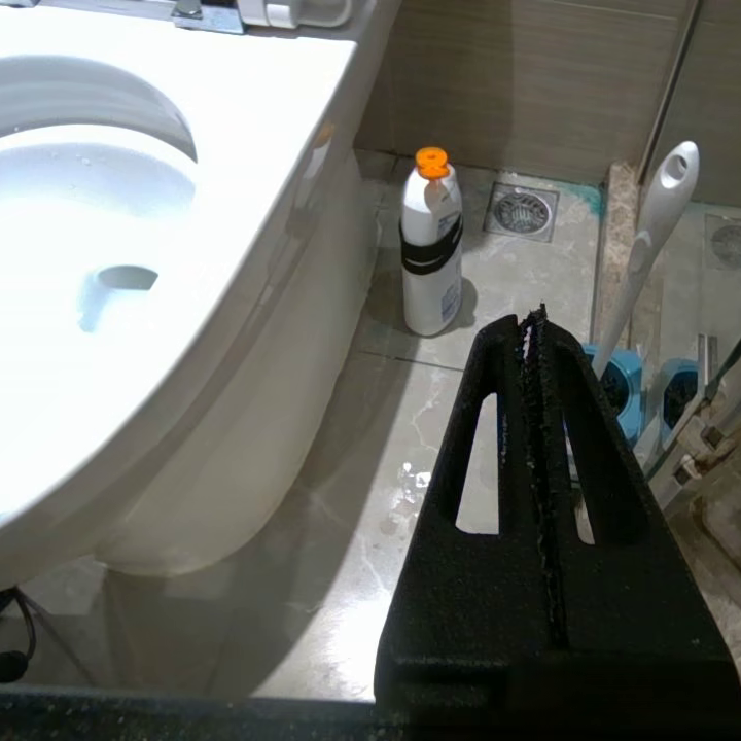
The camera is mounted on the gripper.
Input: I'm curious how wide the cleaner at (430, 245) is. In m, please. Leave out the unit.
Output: 0.068
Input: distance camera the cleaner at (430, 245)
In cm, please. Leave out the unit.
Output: 70.6
